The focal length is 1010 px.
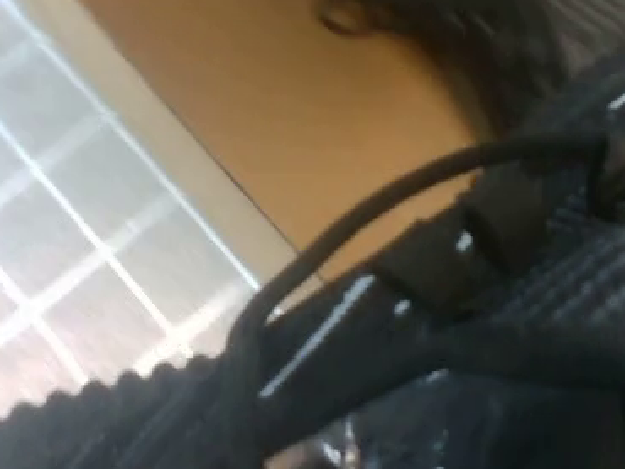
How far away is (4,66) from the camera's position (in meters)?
0.449

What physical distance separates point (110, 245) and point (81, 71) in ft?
0.267

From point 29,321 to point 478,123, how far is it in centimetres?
20.4

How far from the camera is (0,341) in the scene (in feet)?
1.358

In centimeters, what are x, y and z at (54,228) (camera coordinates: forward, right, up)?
(42.8, -10.9, 0.2)

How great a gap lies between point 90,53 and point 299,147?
103mm

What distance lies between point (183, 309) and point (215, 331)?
1.6 cm

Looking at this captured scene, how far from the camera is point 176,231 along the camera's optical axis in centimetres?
42.8

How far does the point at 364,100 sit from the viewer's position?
441 millimetres

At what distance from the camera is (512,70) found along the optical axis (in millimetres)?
383

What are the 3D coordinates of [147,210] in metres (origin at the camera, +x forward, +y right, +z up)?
(0.431, -0.070, 0.010)

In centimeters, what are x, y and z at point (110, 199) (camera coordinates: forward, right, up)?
(43.2, -8.6, 1.5)

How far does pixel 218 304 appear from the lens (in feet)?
1.378

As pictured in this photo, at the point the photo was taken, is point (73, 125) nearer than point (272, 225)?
No

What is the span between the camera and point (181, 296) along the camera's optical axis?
0.420 m

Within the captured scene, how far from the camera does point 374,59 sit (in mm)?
446

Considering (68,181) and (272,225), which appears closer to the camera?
(272,225)

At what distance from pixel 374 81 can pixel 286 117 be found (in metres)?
0.042

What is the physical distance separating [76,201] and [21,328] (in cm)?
5.8

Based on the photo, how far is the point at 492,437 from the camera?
0.108 metres
